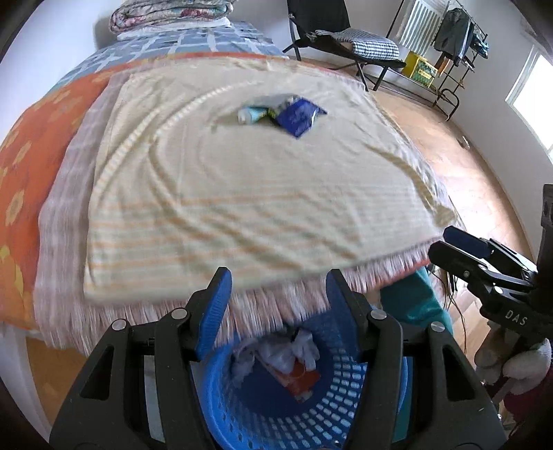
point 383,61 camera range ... 0.87 metres
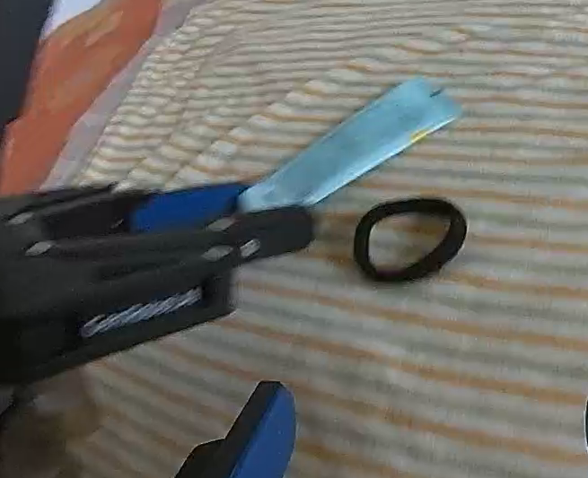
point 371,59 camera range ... 0.28 metres
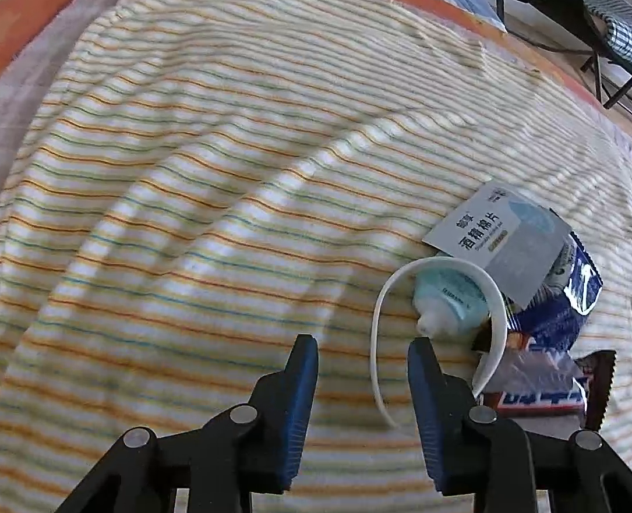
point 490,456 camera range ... 0.06 metres
